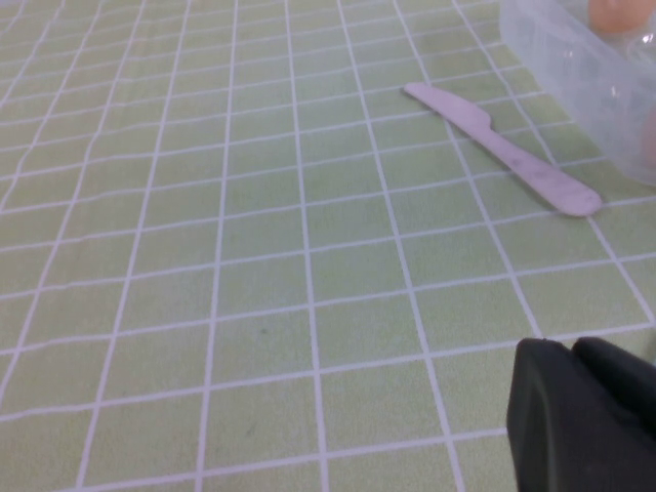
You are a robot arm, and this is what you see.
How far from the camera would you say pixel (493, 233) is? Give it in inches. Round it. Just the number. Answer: 13
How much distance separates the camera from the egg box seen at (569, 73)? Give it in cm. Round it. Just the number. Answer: 38
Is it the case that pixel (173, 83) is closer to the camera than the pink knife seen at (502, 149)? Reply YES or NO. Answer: NO.
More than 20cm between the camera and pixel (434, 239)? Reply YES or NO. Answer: YES.
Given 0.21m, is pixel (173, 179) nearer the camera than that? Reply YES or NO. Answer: NO.
